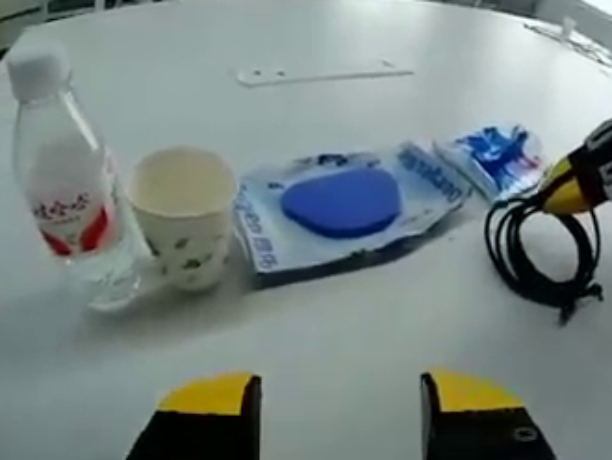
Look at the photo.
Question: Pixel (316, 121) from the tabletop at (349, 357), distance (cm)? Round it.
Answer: 29

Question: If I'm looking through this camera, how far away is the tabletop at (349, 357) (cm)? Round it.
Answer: 24

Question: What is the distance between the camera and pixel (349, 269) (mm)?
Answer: 290

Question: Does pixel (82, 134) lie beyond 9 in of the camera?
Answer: No.

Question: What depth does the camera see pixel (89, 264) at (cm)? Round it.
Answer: 21

